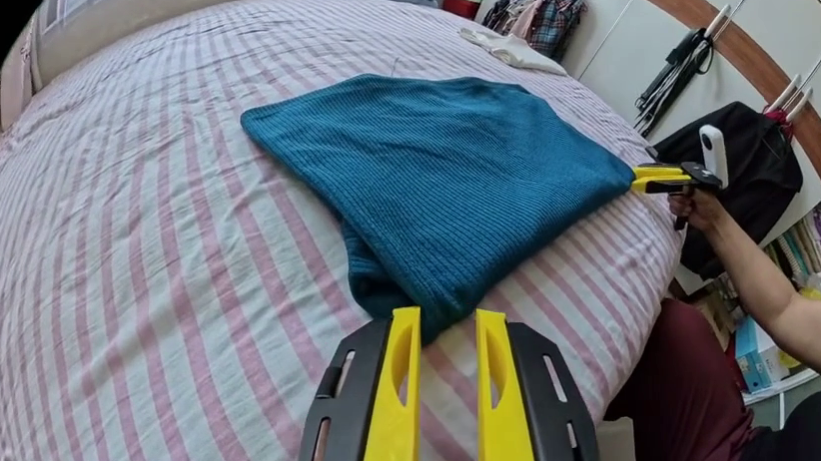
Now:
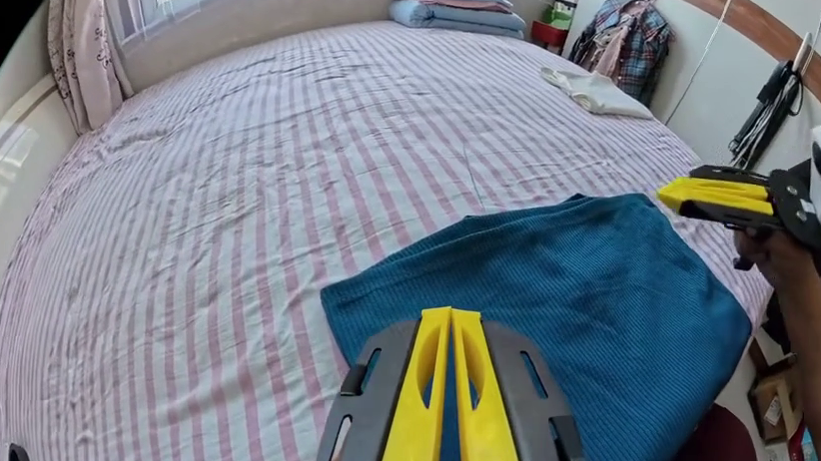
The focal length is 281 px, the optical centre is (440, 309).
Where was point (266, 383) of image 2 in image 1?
[211, 303]
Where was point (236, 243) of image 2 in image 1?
[161, 168]
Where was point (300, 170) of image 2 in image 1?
[230, 100]
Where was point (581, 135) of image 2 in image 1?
[505, 79]
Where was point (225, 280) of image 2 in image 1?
[150, 202]
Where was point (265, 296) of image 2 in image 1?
[202, 207]
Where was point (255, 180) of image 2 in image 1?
[180, 112]
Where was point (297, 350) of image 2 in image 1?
[249, 254]
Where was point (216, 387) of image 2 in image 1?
[143, 326]
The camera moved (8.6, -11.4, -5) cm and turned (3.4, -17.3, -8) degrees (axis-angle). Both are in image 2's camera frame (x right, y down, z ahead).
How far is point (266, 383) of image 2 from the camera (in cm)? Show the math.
In image 1: (211, 303)
Lens distortion: too large to triangulate
Depth by eye ≈ 31.6 cm
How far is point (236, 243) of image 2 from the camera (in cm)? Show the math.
In image 1: (161, 168)
Lens distortion: too large to triangulate
Depth by eye ≈ 40.6 cm
